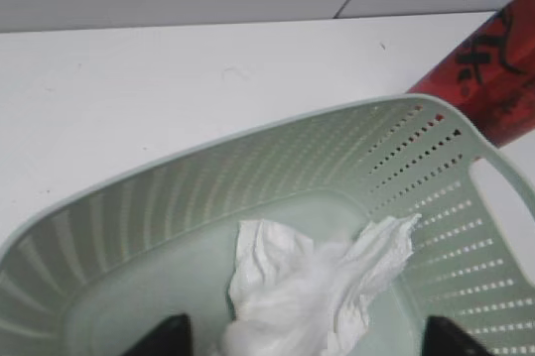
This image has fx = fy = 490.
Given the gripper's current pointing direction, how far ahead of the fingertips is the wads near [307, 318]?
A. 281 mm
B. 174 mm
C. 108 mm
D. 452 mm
C. 108 mm
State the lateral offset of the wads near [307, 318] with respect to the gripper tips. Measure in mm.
3 mm to the right.
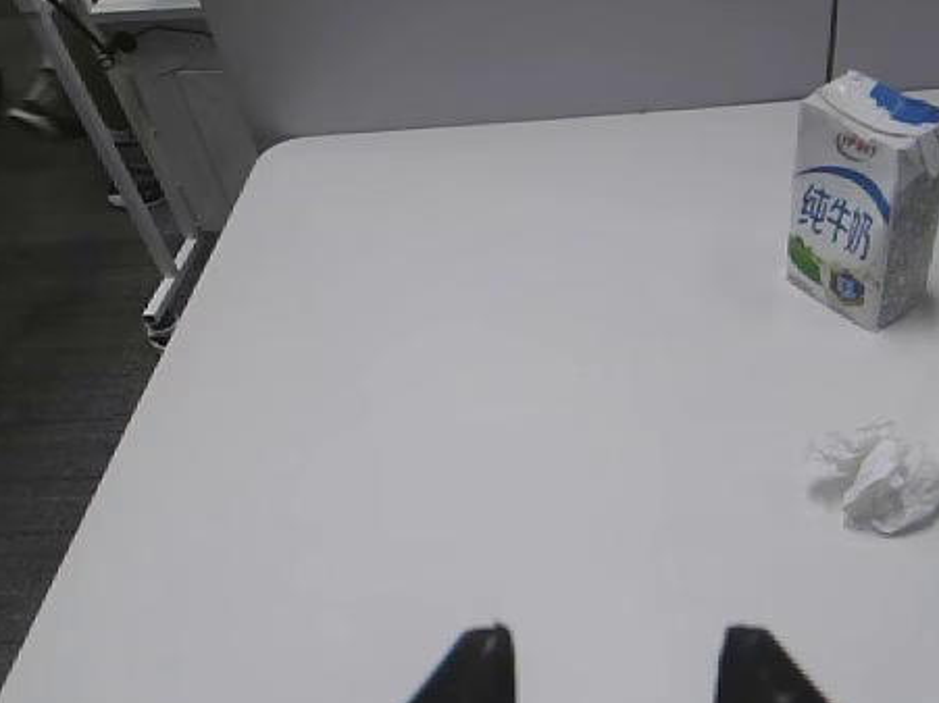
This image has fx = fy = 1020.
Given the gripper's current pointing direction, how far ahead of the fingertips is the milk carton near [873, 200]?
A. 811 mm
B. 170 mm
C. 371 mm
C. 371 mm
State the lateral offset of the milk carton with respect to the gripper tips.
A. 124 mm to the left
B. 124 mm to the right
B. 124 mm to the right
